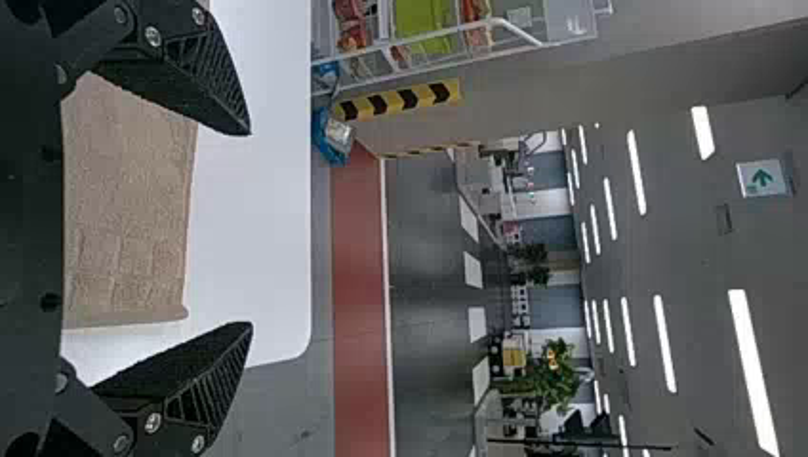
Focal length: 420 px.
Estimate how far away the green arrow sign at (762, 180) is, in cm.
271.8
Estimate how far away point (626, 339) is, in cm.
795.1
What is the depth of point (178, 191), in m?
0.368
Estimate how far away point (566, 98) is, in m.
2.437
